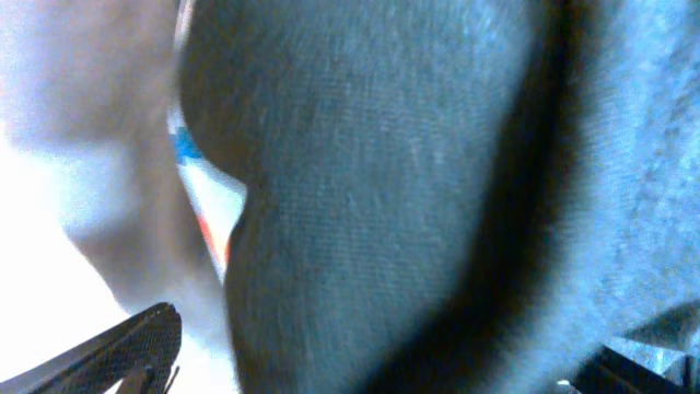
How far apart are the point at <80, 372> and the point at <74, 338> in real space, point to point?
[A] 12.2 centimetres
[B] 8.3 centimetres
[A]
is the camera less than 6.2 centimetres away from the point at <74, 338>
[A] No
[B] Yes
[A]
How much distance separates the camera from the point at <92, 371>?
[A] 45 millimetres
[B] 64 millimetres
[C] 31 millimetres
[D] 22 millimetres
[B]
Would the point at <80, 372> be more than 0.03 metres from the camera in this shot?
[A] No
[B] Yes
[B]
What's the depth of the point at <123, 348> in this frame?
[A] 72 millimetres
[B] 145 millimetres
[A]
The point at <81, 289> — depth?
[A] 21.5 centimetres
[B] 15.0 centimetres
[B]
